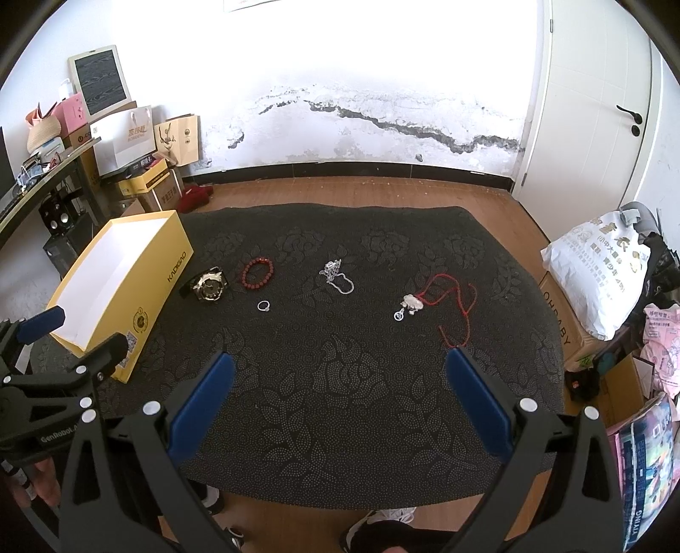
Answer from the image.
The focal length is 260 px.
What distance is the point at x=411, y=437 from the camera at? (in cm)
25.5 centimeters

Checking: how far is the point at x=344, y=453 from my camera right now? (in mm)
246 millimeters

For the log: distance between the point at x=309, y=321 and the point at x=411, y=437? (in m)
0.213 meters

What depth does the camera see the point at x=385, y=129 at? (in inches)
56.6 inches

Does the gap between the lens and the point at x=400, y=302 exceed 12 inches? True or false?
true

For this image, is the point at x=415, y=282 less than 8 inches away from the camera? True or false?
false

